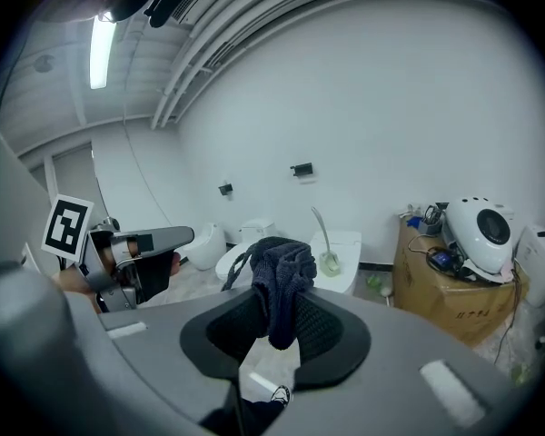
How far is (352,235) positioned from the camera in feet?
3.38

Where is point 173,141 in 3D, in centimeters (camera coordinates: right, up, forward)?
(-190.4, 147.4, 210.4)

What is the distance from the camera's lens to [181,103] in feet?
5.53

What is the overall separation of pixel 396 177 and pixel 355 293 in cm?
103.3

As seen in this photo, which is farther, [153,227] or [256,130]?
[153,227]

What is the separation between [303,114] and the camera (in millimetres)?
1003

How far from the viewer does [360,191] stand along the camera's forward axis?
3.326ft

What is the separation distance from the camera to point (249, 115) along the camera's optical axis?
127.1 cm

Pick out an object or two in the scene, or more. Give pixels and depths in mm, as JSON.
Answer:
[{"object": "toilet brush", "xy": [329, 263], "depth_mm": 755}, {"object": "cloth", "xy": [286, 261], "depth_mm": 99}]

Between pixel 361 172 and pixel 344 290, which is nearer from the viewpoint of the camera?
pixel 344 290

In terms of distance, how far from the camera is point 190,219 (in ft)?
8.02

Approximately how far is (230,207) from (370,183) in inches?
70.81

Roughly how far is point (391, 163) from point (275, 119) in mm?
1085

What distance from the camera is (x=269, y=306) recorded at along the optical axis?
0.295 feet

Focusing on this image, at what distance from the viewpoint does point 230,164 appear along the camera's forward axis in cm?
170.0

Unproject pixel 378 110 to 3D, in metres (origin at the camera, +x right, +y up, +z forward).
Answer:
(0.768, 0.785, 0.686)

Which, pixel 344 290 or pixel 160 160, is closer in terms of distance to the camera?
pixel 344 290

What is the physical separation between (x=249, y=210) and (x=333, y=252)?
4.268 feet
